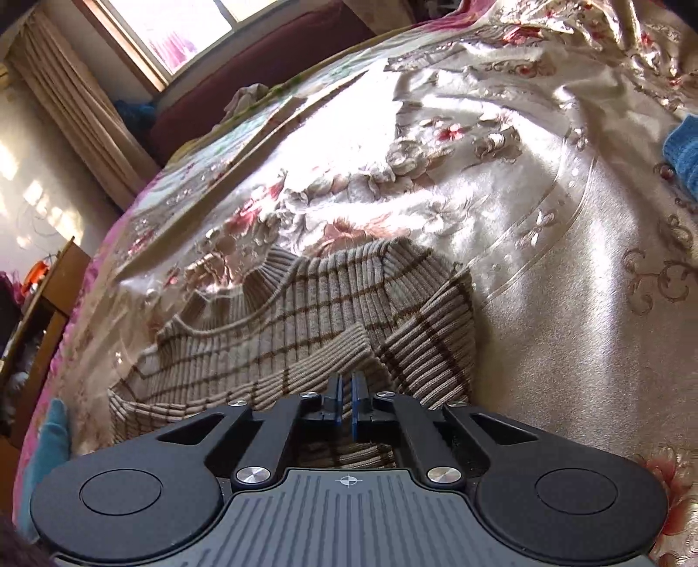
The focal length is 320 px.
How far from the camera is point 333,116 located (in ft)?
1.673

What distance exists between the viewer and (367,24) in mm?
1348

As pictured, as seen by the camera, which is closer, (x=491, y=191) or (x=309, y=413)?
(x=309, y=413)

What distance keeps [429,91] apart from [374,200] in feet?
0.813

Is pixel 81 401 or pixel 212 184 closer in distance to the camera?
pixel 81 401

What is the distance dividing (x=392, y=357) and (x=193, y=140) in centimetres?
210.7

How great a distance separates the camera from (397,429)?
8.7 cm

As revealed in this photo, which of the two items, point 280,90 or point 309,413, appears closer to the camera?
point 309,413

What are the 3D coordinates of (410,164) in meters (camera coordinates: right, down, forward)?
(0.058, -0.133, 0.295)

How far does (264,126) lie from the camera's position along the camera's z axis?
0.640m

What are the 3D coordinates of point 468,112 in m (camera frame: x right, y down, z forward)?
(0.135, -0.215, 0.310)

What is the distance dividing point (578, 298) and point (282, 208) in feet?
1.034

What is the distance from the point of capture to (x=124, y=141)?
1652 millimetres

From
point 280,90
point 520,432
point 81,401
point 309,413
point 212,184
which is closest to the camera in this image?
point 520,432

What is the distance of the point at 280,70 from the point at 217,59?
0.498 metres

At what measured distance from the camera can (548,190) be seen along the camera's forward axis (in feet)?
0.651

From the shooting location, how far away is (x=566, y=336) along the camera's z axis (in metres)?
0.149

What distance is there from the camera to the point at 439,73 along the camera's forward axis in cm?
41.9

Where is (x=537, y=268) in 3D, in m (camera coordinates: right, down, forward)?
(0.116, -0.020, 0.179)

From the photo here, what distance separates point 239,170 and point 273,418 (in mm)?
570

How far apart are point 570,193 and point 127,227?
1084 millimetres

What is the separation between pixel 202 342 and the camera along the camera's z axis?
28.7 centimetres

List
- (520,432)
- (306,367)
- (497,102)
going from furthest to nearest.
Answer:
(497,102), (306,367), (520,432)
